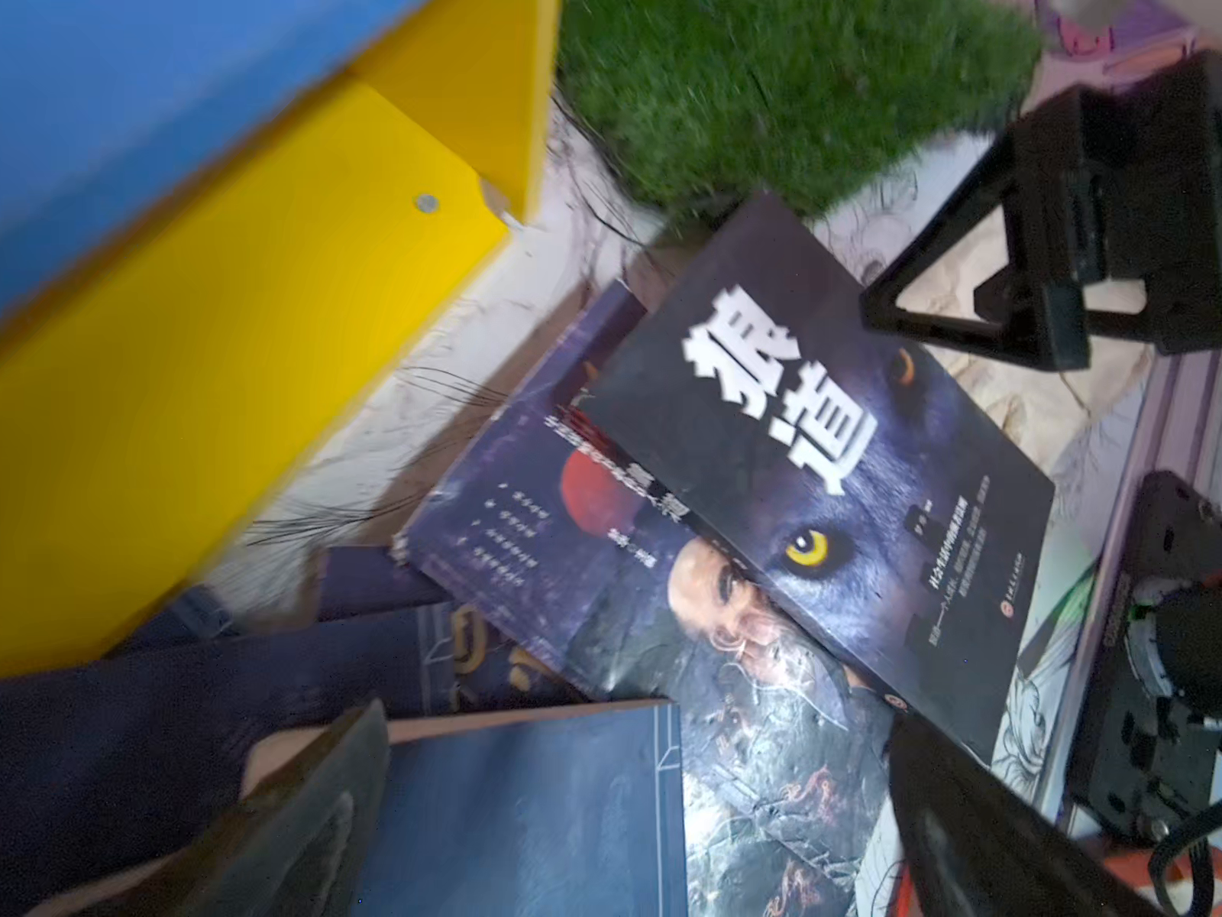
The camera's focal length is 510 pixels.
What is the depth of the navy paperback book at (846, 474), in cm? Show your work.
Real size ≈ 21.3 cm
Edge pixels: (669, 296), (1017, 646)
Size in pixels = √((1017 − 669)² + (646 − 296)²) = 494 px
Distance from the camera = focal length × real size / size in pixels = 510 × 21.3 / 494 = 22.0 cm
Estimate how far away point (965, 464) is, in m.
0.254
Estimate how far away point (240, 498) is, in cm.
19.9
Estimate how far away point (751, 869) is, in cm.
19.9
